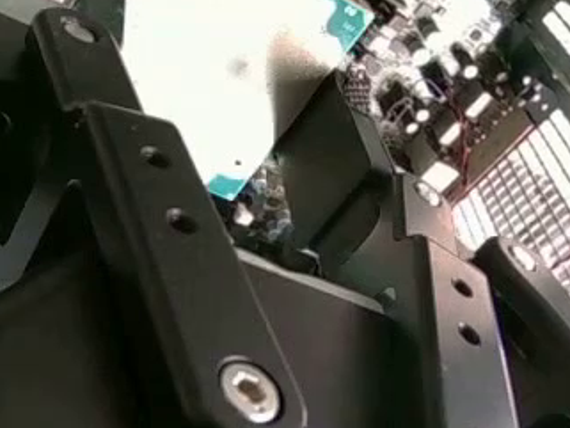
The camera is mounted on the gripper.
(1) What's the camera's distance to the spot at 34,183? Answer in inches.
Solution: Estimated at 4.1 inches.
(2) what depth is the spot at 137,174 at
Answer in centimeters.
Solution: It's roughly 8.7 centimeters from the lens.
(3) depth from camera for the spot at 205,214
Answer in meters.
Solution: Its depth is about 0.088 meters.
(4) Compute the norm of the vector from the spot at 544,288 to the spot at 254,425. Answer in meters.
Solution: Best guess: 0.082 meters.
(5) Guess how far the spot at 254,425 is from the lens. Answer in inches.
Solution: About 2.6 inches.
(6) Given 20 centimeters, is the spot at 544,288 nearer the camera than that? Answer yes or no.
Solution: Yes
